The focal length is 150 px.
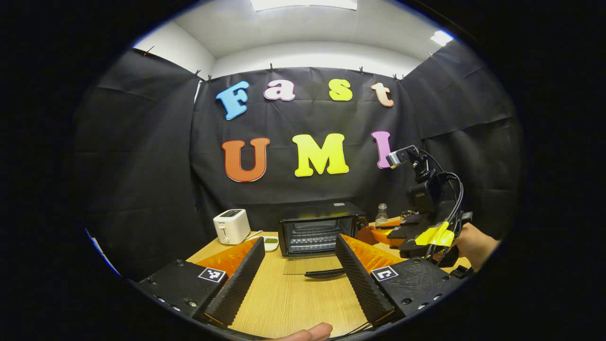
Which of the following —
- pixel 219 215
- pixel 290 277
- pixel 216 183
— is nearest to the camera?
pixel 290 277

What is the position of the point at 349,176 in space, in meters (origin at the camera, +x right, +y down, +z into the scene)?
(0.291, 0.023, 0.878)

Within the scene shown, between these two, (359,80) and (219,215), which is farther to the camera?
(359,80)

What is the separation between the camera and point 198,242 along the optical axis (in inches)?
27.47

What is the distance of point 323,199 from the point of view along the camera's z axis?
2.833 feet

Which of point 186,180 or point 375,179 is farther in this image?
point 375,179

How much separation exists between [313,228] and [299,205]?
0.211m

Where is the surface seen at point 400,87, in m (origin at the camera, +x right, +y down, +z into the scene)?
(0.870, -0.846, 0.891)

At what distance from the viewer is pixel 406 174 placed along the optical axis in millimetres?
866

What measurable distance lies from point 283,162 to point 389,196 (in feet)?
2.408

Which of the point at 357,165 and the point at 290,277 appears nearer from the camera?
the point at 290,277

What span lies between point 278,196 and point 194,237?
631 millimetres

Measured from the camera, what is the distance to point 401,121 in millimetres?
891

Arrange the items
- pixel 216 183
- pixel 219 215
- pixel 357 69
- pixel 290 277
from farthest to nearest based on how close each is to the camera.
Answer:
1. pixel 357 69
2. pixel 216 183
3. pixel 219 215
4. pixel 290 277

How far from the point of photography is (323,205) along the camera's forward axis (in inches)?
25.63

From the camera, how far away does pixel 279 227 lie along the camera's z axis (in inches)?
19.08

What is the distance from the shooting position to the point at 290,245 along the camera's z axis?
52.3cm

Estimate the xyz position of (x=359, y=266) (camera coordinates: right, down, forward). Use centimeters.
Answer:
(3.9, 7.1, 7.8)

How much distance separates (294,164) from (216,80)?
0.981 m

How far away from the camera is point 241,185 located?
0.844m

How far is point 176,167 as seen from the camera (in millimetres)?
645

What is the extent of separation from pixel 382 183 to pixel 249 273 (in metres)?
0.971

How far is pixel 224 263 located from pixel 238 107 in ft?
3.398
